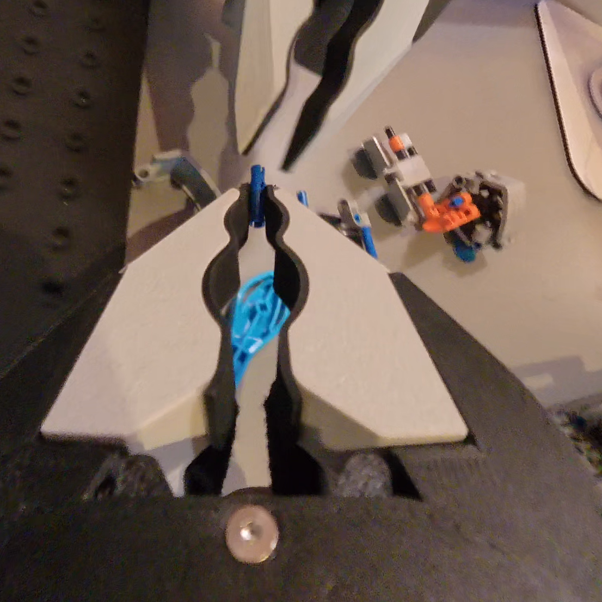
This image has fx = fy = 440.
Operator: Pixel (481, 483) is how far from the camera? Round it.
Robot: 0.07 meters
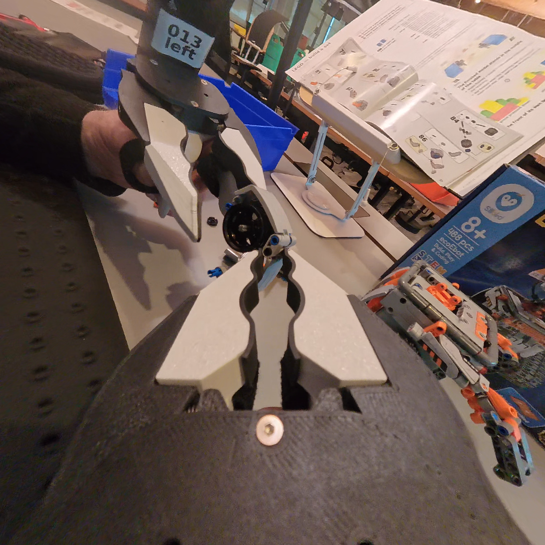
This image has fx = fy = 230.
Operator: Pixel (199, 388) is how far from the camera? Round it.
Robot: 0.06 meters
